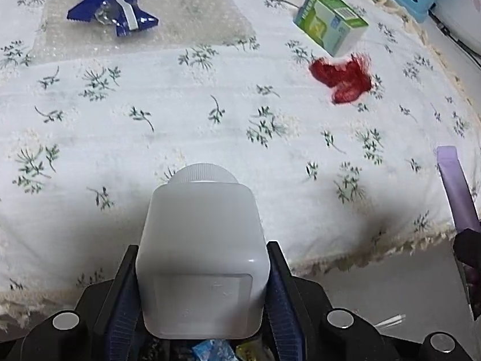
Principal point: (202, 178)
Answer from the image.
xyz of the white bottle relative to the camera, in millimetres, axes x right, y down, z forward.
(1, 26, 98)
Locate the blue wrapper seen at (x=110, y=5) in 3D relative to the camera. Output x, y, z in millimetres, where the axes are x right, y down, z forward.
(-91, -168, 320)
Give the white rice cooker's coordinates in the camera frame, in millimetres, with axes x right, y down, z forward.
(524, -326, 456)
